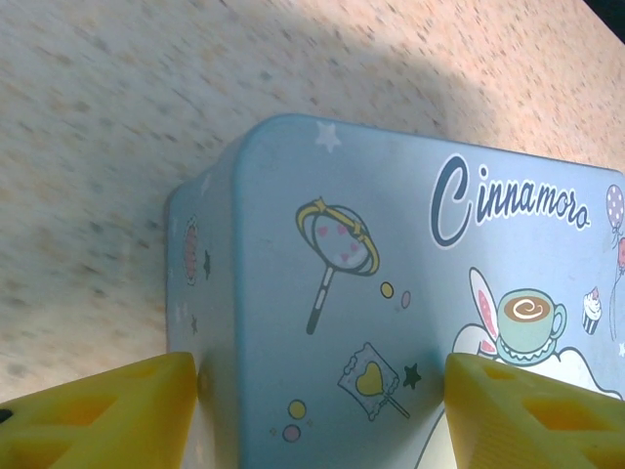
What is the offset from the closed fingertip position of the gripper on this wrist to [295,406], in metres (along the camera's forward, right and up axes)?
(-0.023, -0.004, 0.002)

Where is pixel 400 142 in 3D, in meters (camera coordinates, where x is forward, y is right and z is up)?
(0.085, 0.020, 0.021)

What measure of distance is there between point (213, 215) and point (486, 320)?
75 mm

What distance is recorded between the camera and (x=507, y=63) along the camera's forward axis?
9.77 inches

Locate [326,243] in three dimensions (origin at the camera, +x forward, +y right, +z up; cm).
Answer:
(7.4, 0.3, -0.2)

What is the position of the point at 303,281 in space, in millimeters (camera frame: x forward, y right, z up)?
(71, -2, -9)

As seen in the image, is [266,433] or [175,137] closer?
[266,433]

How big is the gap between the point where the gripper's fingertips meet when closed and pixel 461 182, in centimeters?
6.0

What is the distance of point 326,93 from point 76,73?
96 mm

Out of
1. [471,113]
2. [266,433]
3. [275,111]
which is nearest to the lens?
[266,433]

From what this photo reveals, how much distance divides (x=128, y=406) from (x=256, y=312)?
2.7 cm

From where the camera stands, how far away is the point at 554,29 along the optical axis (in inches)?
11.21

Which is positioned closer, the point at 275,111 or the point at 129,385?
the point at 129,385

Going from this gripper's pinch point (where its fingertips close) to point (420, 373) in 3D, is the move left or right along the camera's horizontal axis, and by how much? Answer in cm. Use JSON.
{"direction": "right", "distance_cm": 2.3}

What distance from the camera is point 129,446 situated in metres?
0.061

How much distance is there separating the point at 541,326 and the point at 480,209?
0.150 feet

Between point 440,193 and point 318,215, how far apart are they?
0.035 m

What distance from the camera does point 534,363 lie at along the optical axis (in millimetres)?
113

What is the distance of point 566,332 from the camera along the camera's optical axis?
123mm

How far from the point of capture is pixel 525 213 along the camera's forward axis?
0.364 ft

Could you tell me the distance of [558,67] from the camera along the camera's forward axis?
28.6 cm

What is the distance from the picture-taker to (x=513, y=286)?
107mm

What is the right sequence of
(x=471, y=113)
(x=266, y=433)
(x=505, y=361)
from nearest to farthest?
(x=266, y=433), (x=505, y=361), (x=471, y=113)

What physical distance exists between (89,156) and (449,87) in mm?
186

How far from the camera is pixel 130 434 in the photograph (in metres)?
0.062

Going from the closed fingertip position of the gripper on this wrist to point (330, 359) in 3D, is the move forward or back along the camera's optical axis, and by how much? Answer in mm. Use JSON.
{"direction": "back", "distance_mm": 19}

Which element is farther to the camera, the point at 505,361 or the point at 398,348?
the point at 505,361
